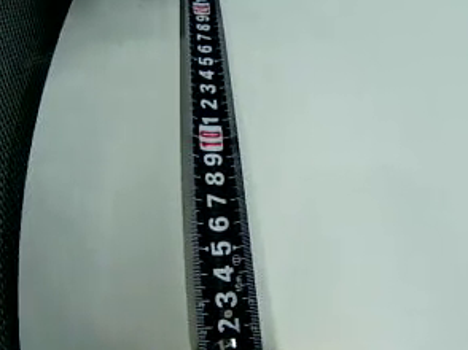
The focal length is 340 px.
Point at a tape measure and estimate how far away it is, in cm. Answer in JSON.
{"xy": [220, 285], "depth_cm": 12.4}
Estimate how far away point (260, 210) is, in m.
0.149
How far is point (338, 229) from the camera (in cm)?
14.4
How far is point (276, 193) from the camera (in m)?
0.152
